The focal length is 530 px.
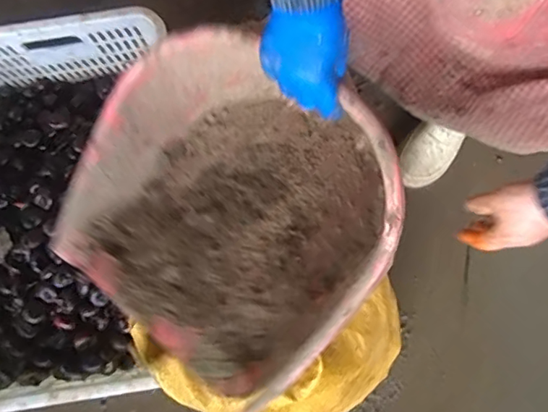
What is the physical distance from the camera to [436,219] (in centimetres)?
114.2

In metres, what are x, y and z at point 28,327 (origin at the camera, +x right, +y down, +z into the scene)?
(-0.392, 0.191, 0.877)

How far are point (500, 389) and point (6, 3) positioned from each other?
4.547 ft

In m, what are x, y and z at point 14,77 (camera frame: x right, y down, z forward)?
(-0.506, -0.253, 1.039)

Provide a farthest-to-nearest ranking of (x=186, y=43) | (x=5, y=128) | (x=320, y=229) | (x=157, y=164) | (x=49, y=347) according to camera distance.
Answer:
1. (x=5, y=128)
2. (x=49, y=347)
3. (x=157, y=164)
4. (x=320, y=229)
5. (x=186, y=43)

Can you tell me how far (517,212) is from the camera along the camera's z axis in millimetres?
494

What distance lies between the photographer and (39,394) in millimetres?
805

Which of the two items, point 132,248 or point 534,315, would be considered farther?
point 534,315

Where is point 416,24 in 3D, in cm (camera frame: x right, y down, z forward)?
(18.0, -22.9, 64.5)

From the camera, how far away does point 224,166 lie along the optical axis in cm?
69.7

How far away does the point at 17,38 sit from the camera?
0.895m

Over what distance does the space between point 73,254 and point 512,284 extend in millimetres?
893

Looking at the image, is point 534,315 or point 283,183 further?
point 534,315

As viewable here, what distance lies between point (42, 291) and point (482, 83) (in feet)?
2.394

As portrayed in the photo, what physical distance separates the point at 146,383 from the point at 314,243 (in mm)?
359

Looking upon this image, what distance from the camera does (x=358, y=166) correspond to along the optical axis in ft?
2.226

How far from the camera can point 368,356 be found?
679 millimetres

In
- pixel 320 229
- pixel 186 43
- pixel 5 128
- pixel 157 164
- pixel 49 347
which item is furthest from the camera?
pixel 5 128

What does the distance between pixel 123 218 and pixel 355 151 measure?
31.2cm

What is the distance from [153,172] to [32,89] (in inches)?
20.34

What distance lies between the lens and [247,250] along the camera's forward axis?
0.640 meters

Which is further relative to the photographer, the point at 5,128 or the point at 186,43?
the point at 5,128

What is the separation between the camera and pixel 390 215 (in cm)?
49.4
